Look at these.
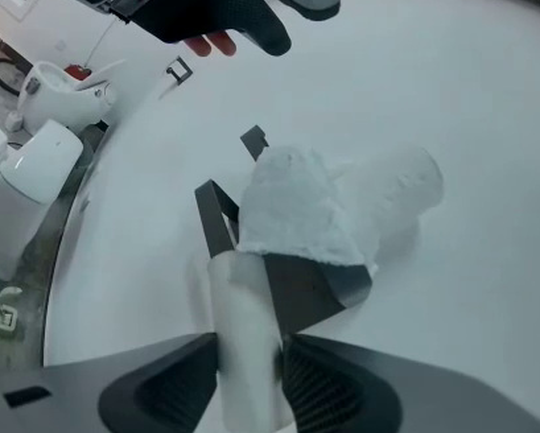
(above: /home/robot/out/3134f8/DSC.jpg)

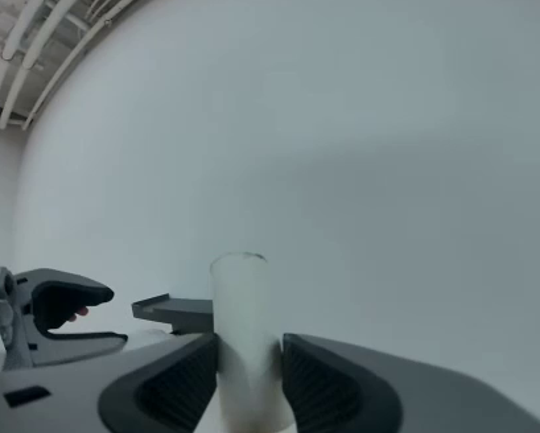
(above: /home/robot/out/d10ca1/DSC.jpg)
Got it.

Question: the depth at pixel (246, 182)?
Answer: 0.312 m.

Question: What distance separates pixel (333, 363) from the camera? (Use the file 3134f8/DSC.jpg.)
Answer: 0.067 m.

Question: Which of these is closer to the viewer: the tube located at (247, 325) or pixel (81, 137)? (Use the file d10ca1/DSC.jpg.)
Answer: The tube located at (247, 325).

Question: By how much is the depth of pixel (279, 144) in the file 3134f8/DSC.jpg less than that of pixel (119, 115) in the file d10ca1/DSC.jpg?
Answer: 0.168 m.

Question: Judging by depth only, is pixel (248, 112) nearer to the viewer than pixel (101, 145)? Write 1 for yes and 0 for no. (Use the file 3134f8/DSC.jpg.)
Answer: 1

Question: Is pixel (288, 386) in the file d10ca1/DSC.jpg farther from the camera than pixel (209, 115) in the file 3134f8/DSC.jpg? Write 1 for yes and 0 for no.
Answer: 0

